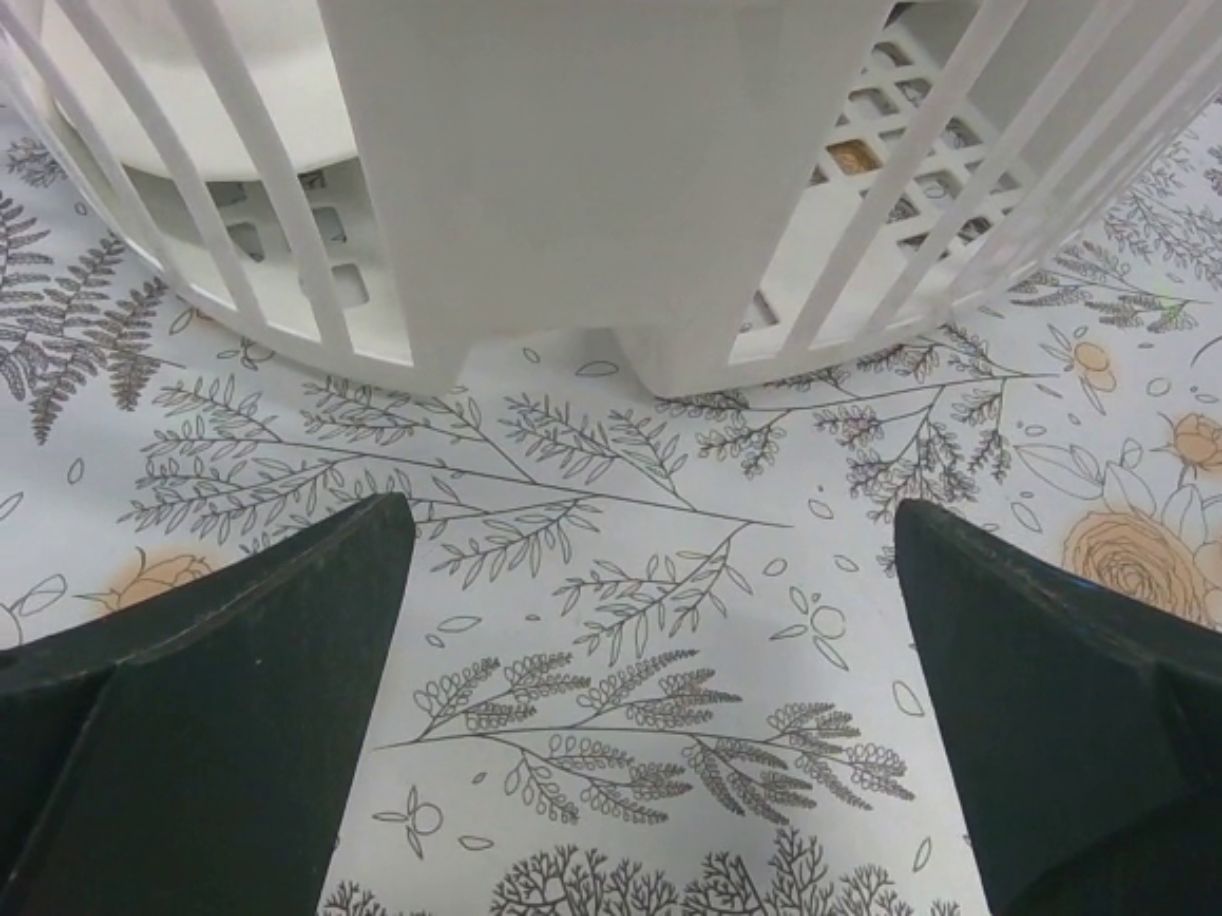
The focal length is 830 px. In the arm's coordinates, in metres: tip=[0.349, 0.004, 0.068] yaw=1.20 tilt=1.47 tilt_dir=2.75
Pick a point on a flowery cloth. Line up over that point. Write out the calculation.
Flowery cloth: at (655, 710)
Where the gripper would land: (619, 614)
Gap right in the picture ≈ 0.008 m
Gap up in the picture ≈ -0.021 m
Picture right, in the arm's axes = (cos(yaw), sin(yaw)) = (cos(1.20), sin(1.20)) = (0.362, 0.932)
Picture up, in the arm's axes = (-sin(yaw), cos(yaw)) = (-0.932, 0.362)
Move = gap right · picture right + gap up · picture up = 0.008 · (0.362, 0.932) + (-0.021) · (-0.932, 0.362) = (0.022, 0.000) m
Goal = tip + move = (0.349, 0.004) + (0.022, 0.000) = (0.371, 0.004) m
Distance to move = √(0.022² + 0.000²) = 0.022 m
Already lined up (within 0.02 m)? 0.022 ≥ 0.02, so no
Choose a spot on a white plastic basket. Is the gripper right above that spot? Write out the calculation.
White plastic basket: at (395, 134)
Where the gripper would land: (619, 614)
Gap right in the picture ≈ -0.046 m
Gap up in the picture ≈ 0.036 m
Picture right, in the arm's axes = (cos(yaw), sin(yaw)) = (cos(1.20), sin(1.20)) = (0.362, 0.932)
Picture up, in the arm's axes = (-sin(yaw), cos(yaw)) = (-0.932, 0.362)
Move = gap right · picture right + gap up · picture up = -0.046 · (0.362, 0.932) + 0.036 · (-0.932, 0.362) = (-0.050, -0.030) m
Goal = tip + move = (0.349, 0.004) + (-0.050, -0.030) = (0.299, -0.026) m
Distance to move = √((-0.050)² + (-0.030)²) = 0.058 m
Lined up (within 0.02 m)? 0.058 ≥ 0.02, so no
